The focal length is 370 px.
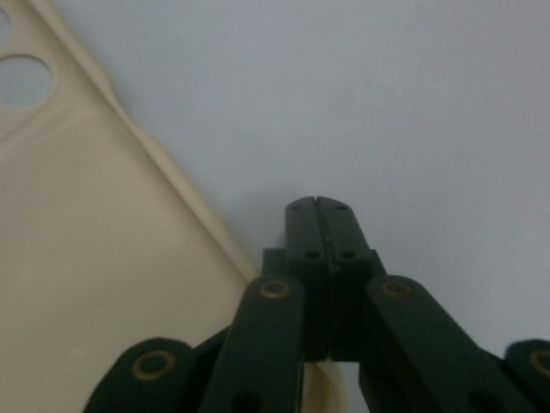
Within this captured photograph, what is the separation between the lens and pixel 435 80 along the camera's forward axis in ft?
0.466

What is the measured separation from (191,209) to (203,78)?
0.052m

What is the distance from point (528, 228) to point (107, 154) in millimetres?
141

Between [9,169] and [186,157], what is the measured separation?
0.145 feet

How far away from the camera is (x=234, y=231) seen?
105 millimetres

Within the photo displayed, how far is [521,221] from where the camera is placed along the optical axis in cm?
13.4

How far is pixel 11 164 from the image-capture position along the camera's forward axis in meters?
0.086

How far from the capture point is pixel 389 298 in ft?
0.219

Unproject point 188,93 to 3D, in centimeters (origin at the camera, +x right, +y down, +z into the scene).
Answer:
(-2.7, -3.6, 11.9)

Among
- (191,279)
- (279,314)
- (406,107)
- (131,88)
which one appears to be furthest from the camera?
(406,107)

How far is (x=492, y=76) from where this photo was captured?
14.9cm

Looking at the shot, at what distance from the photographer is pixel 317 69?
13.2 cm

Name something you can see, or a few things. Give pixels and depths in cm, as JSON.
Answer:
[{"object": "case", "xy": [43, 258], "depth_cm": 8.2}]

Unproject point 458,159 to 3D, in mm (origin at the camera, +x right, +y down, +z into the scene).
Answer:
(66, -17, 134)

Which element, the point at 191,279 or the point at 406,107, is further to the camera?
the point at 406,107

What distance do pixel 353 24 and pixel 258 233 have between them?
89mm

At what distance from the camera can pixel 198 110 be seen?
0.387 feet

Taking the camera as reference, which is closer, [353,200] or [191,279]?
[191,279]
